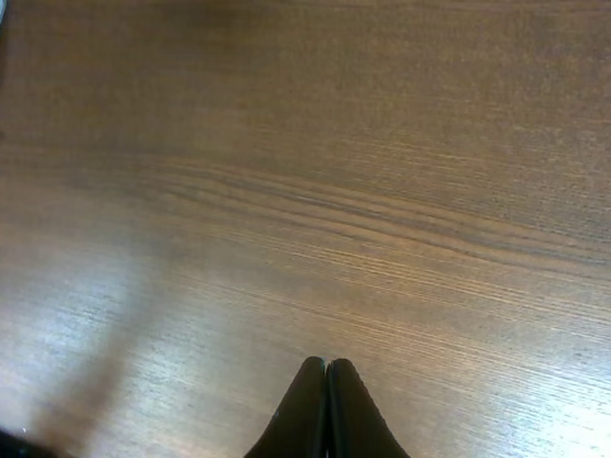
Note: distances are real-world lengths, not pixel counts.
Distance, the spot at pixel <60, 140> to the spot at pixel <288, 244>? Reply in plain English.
The distance of the spot at pixel <60, 140> from the spot at pixel <288, 244> is about 259 mm.

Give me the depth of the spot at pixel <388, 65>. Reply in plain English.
The depth at the spot at pixel <388, 65> is 299 mm.

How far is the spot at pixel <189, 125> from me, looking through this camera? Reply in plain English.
The camera sees the spot at pixel <189, 125> at a depth of 363 mm.

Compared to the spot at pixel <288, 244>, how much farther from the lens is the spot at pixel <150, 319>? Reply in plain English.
Along the optical axis, the spot at pixel <150, 319> is offset behind the spot at pixel <288, 244> by 59 mm.

